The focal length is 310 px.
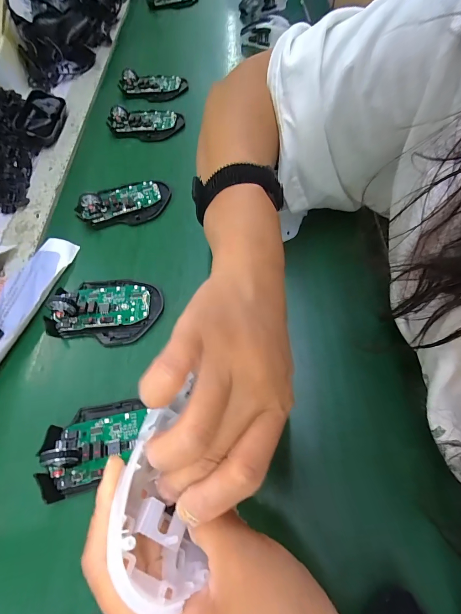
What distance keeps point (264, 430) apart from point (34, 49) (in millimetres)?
808

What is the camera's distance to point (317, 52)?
228 mm

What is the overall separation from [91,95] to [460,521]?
0.771 meters

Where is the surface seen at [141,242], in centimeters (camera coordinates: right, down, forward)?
(-10.7, -7.7, 37.0)

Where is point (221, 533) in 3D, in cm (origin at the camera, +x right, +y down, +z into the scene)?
(-0.4, 9.9, 13.4)

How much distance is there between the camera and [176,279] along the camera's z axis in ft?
1.117

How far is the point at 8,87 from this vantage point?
0.512 m

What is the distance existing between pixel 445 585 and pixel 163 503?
0.677ft

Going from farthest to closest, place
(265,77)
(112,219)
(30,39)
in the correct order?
(30,39)
(112,219)
(265,77)

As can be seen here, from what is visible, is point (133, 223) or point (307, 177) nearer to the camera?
point (307, 177)

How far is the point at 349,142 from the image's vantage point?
24.6 cm

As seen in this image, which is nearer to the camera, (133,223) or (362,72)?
(362,72)

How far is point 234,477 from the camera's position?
12.5 centimetres

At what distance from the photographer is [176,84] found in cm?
53.2

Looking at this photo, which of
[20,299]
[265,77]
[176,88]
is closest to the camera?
[265,77]

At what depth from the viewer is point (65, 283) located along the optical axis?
33.6 centimetres

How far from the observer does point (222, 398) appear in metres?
0.134

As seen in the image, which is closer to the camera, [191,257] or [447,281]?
[447,281]

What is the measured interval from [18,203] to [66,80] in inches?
13.04

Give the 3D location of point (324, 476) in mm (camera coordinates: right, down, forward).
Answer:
(74, 134, 244)

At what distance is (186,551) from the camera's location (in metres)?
0.148

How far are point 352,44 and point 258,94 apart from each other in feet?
0.265

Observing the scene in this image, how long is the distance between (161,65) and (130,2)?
17.3cm
